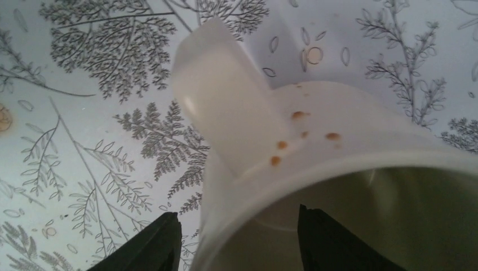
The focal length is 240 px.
**lateral delta fingertips to the cream mug at (314, 149)
[inches] Number only. Count left as positive.**
-0.6

**In the gripper's frame of reference, is the cream mug at (314, 149) up or down from the jaws' axis, and how much, in inches? Number only. Count down as positive.**
-1.9

